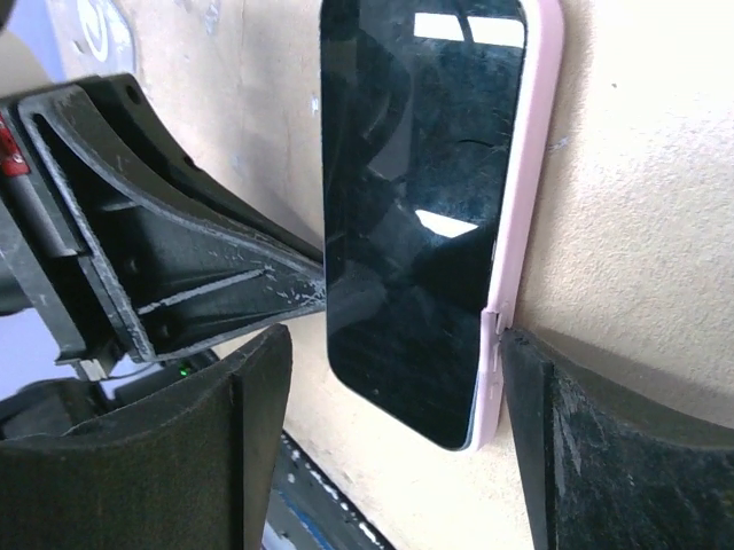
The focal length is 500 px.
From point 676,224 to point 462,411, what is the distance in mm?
89

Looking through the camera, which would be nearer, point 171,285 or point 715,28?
point 715,28

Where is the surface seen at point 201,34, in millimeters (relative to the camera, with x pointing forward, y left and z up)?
(255, 82, 120)

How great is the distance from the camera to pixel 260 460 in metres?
0.116

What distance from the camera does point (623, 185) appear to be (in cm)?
11.5

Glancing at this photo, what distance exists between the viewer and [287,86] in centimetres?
21.1

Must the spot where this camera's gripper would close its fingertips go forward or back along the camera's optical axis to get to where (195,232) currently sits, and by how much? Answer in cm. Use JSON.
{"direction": "forward", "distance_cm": 3.5}

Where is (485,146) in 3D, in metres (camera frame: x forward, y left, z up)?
(0.127, -0.031, 0.033)

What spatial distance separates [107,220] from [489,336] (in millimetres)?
134

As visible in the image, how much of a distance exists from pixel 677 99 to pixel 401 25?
0.071 metres

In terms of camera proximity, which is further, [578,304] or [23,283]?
[23,283]

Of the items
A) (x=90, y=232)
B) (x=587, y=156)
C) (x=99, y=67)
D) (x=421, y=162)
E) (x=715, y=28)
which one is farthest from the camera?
(x=99, y=67)

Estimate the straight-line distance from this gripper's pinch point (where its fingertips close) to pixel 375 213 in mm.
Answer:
40

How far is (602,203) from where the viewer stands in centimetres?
12.0

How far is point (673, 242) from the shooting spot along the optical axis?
10.9 centimetres

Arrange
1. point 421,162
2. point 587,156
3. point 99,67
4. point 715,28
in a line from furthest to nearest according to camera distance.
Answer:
point 99,67 > point 421,162 > point 587,156 > point 715,28

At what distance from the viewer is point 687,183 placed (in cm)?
10.4

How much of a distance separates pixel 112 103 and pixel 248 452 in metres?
0.145

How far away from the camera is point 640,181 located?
0.365ft

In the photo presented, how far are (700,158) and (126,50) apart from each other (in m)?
0.354

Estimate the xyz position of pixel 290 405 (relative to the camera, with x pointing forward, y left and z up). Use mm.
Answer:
(324, 49, -84)

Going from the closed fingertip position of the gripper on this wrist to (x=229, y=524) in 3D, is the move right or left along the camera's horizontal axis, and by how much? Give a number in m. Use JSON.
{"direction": "left", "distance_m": 0.035}

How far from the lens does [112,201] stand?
0.567ft

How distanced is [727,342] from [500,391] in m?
0.071

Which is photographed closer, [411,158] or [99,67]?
[411,158]

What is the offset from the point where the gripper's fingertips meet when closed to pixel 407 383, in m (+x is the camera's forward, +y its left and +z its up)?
(0.030, -0.006, -0.021)

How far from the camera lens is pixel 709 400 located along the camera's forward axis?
114 millimetres
